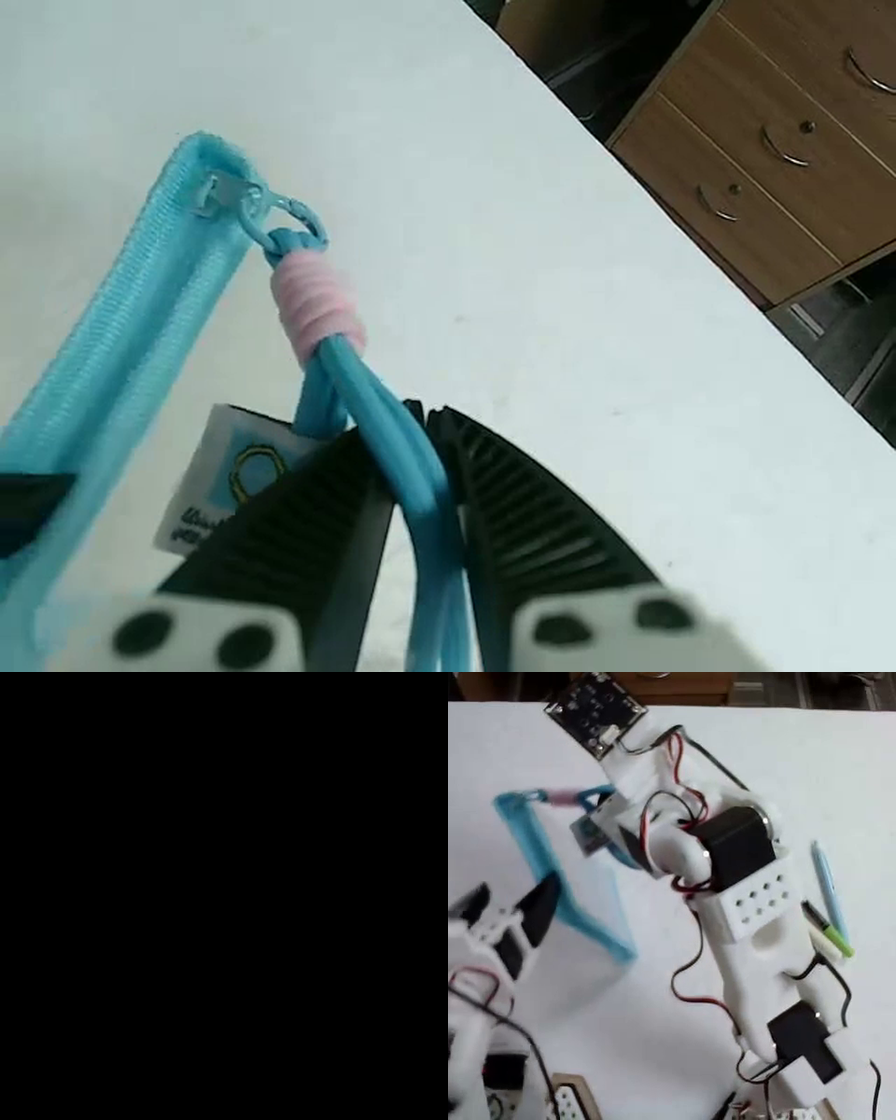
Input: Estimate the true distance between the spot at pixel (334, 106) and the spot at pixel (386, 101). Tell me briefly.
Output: Roughly 4 centimeters in a straight line.
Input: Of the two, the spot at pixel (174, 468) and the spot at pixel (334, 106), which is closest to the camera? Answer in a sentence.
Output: That would be the spot at pixel (174, 468).
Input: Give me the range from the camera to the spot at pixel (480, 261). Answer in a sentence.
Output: That's 42 centimeters.
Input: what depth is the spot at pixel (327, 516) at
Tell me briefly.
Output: Somewhere near 10 centimeters.
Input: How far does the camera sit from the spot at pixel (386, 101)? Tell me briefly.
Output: Approximately 45 centimeters.
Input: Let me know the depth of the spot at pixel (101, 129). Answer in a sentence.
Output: I'd estimate 38 centimeters.
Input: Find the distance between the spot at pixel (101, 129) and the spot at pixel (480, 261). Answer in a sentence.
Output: It's about 24 centimeters.
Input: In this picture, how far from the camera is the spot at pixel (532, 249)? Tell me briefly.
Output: 43 centimeters.
